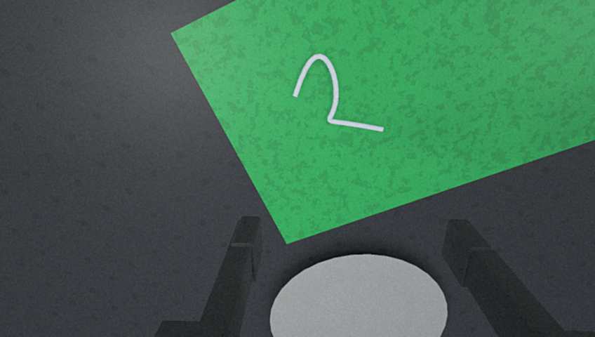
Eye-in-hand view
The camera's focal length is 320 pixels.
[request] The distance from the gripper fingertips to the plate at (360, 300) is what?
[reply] Around 327 millimeters.
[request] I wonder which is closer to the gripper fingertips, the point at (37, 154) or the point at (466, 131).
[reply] The point at (466, 131).
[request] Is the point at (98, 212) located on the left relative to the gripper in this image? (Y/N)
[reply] Y.
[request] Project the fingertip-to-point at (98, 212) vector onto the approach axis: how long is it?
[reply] Around 195 millimeters.
